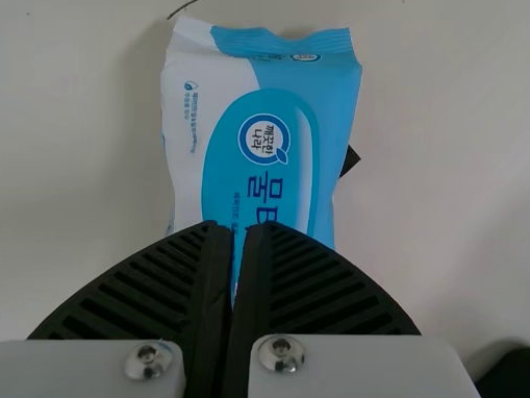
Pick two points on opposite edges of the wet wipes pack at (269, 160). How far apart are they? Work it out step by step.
Physical size ≈ 6.8 cm
Opposite edges: (166, 153), (340, 166)
Apparent size = √((340 - 166)² + (166 - 153)²) = 174 px
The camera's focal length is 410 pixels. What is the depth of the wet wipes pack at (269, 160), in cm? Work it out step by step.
Distance = focal length × physical size / apparent size = 410 × 6.8 / 174 = 16.0 cm
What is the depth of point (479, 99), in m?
0.212
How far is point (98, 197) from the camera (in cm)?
20.3
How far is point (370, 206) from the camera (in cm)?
21.5
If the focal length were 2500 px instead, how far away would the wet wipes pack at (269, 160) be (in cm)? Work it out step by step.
Distance = focal length × physical size / apparent size = 2500 × 6.8 / 174 = 97.7 cm
